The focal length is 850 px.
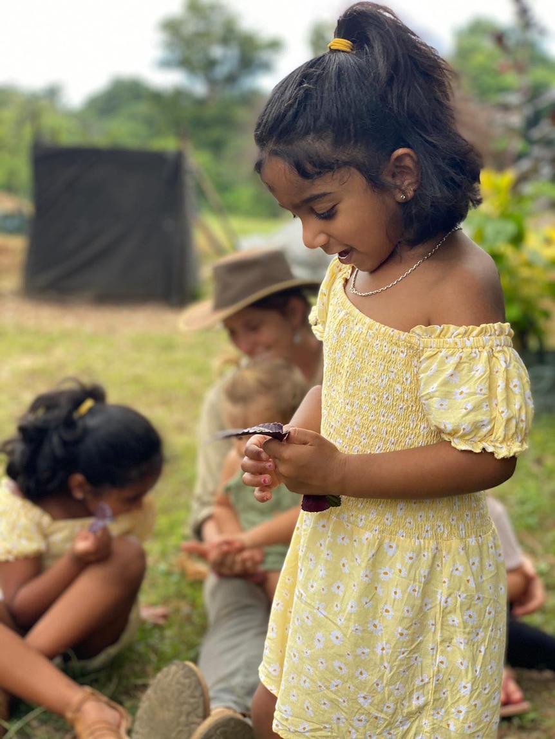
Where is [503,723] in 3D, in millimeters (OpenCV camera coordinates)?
(607, 954, 2279)

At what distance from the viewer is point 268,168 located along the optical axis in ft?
4.56

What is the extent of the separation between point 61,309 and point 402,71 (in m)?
8.20

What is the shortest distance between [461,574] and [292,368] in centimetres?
124

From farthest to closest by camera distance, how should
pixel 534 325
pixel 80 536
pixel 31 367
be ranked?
pixel 31 367, pixel 534 325, pixel 80 536

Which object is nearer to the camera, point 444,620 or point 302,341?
point 444,620

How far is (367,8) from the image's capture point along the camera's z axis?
1399mm

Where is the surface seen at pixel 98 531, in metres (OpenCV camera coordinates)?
(-0.47, 0.43, 2.24)

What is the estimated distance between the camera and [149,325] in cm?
838

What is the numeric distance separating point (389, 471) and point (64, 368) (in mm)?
5267

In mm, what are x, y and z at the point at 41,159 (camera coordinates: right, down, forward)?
(-2649, -2363, 9516)

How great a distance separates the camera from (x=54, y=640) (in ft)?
7.32

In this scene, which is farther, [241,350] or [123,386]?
[123,386]

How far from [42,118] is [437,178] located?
1801 cm

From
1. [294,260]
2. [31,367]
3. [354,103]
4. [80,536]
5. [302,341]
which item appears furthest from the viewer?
[294,260]

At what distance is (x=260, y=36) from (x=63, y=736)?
37226 mm

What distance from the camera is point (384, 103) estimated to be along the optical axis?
1.32 m

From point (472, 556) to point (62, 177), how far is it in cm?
889

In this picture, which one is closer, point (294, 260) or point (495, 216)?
point (495, 216)

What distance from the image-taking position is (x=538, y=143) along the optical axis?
7.47 metres

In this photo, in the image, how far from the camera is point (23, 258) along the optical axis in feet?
36.0

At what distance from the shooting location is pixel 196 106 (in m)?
32.5

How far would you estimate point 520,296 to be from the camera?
5.15 meters
